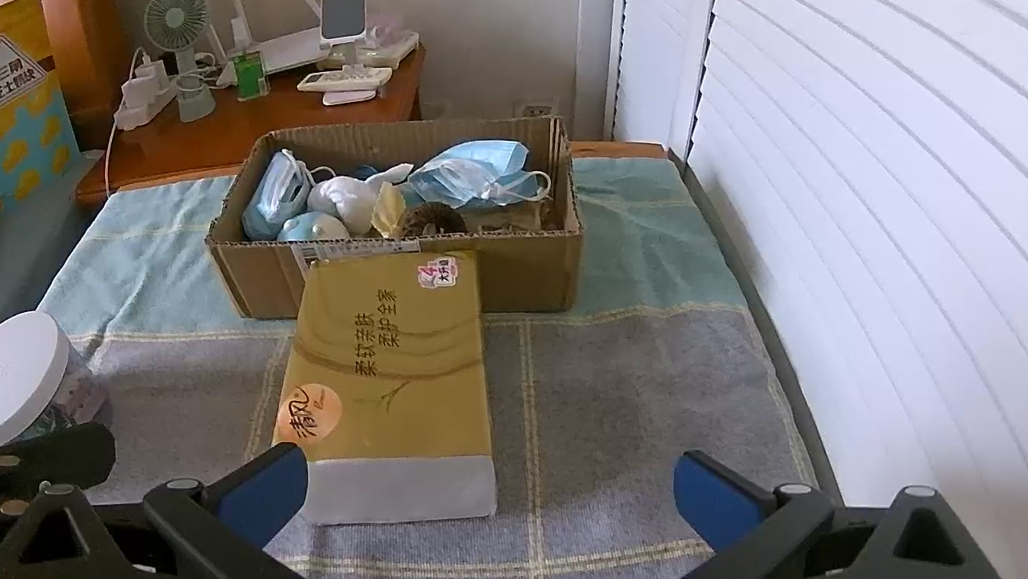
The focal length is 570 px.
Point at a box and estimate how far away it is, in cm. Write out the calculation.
Location: (382, 401)
Edges: (280, 398), (485, 381)
Span in pixels = sqrt((485 - 280)^2 + (398 - 381)^2) = 206 px
True span: about 9.2 cm
Depth = focal length * true span / span in pixels = 570 * 9.2 / 206 = 25.5 cm
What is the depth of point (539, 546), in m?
0.254
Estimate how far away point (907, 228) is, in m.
0.210
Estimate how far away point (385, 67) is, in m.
0.792
